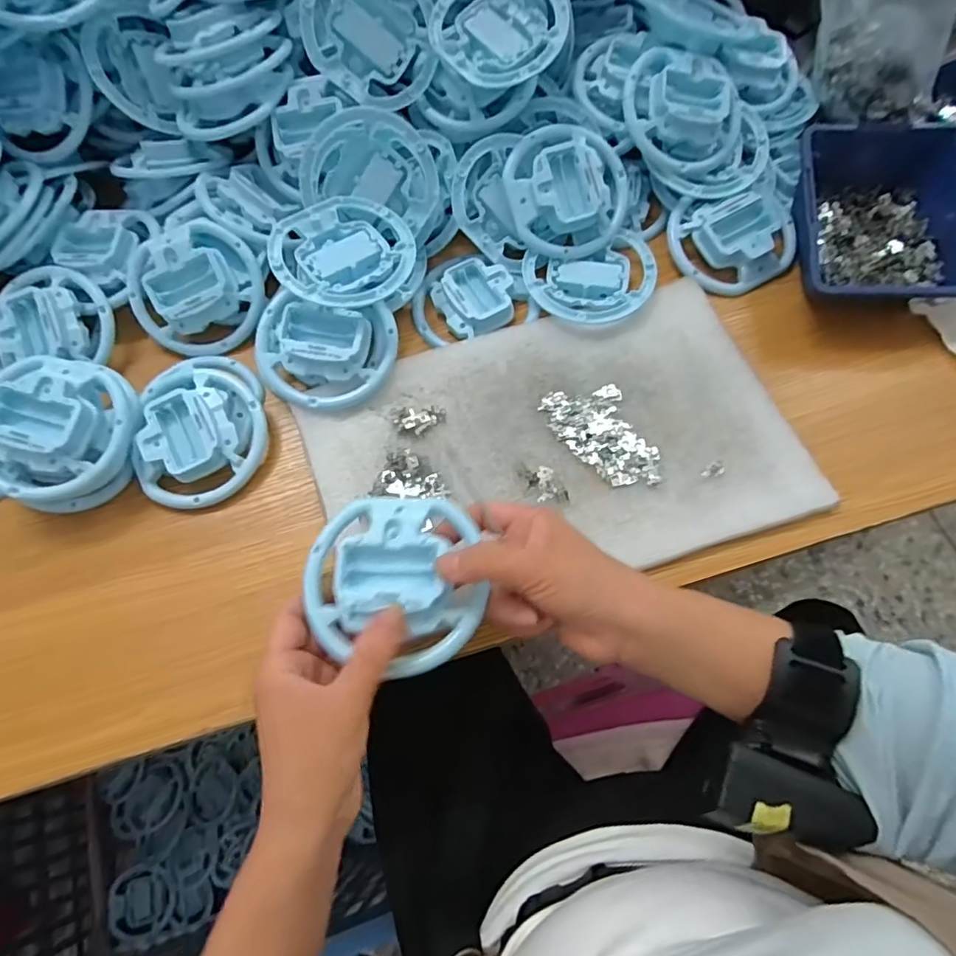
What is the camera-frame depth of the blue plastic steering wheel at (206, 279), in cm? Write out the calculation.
Edge pixels: (128, 287), (264, 287)
Physical span parallel to the image plane ≈ 11.0 cm
Apparent span = 264 − 128 = 136 px
Focal length ≈ 570 px
Distance from the camera = focal length × physical span / apparent span = 570 × 11.0 / 136 = 46.1 cm
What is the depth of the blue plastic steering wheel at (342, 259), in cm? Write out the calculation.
Edge pixels: (267, 252), (418, 252)
Physical span parallel to the image plane ≈ 11.5 cm
Apparent span = 418 − 267 = 151 px
Distance from the camera = focal length × physical span / apparent span = 570 × 11.5 / 151 = 43.4 cm
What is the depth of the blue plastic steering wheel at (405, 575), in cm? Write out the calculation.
Edge pixels: (303, 588), (490, 588)
Physical span parallel to the image plane ≈ 10.4 cm
Apparent span = 490 − 303 = 187 px
Distance from the camera = focal length × physical span / apparent span = 570 × 10.4 / 187 = 31.7 cm
